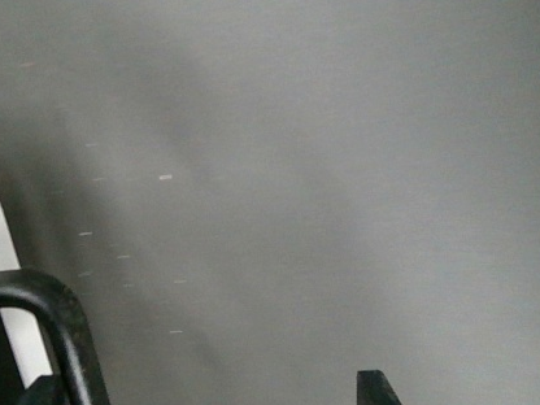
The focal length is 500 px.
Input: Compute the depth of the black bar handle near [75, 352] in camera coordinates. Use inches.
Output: about 5.2 in
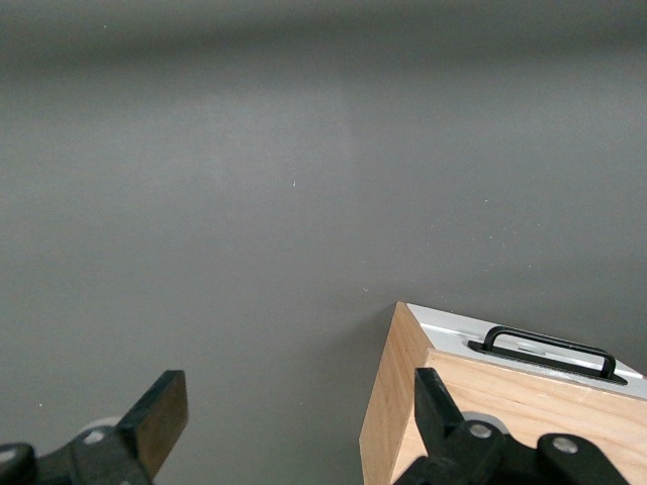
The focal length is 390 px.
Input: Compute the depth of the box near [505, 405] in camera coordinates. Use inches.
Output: about 17.2 in
